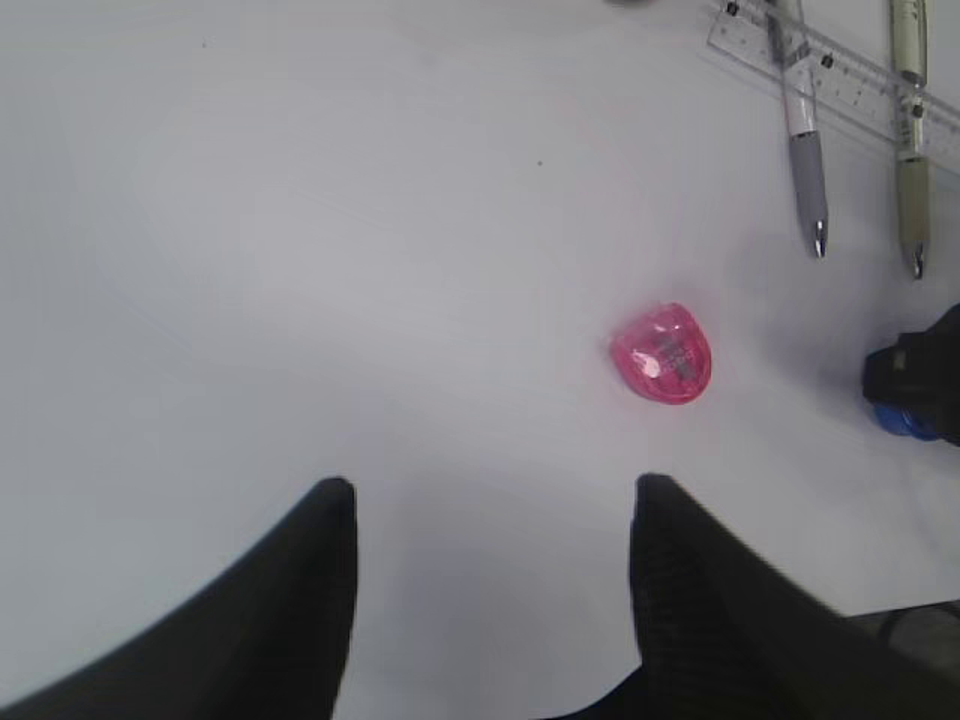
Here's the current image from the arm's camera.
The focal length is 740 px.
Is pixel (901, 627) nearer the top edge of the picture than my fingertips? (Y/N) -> N
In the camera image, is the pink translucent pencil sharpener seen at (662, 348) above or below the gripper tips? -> above
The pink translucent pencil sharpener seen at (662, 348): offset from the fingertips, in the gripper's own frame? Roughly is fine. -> 7 cm right / 5 cm down / 19 cm forward
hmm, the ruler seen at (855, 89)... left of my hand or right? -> right
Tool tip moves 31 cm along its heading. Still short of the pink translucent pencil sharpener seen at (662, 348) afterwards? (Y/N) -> N
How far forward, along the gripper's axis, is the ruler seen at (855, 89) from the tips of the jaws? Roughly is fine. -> ~26 cm
